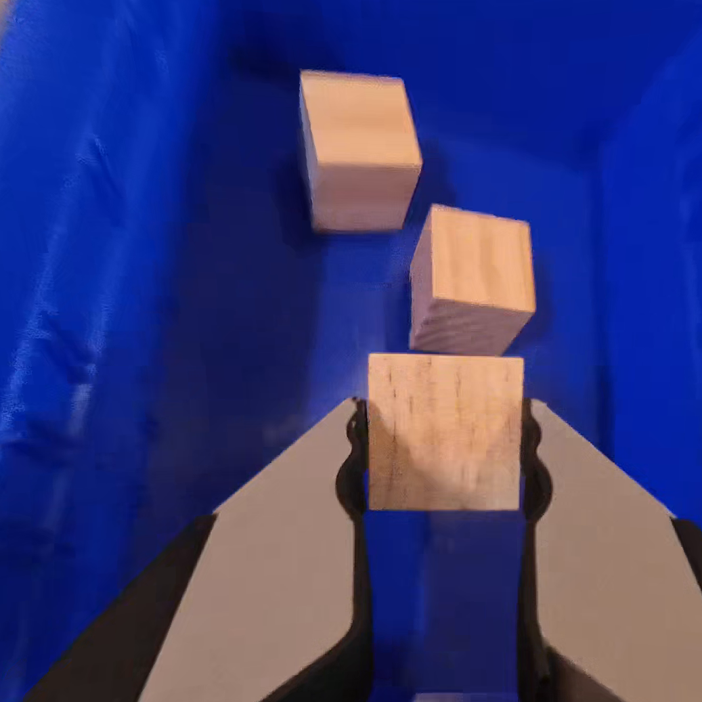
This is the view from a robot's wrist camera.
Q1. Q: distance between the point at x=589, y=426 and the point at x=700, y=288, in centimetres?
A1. 6.9cm or so.

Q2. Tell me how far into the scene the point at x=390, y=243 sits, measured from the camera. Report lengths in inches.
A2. Roughly 9.9in from the viewpoint.

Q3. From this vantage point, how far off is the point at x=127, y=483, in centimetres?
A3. Roughly 18.3cm.

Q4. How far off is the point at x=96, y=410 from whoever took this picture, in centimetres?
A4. 16.2cm.

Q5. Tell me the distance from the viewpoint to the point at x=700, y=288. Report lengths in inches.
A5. It's 7.7in away.

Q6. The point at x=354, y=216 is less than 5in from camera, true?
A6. no

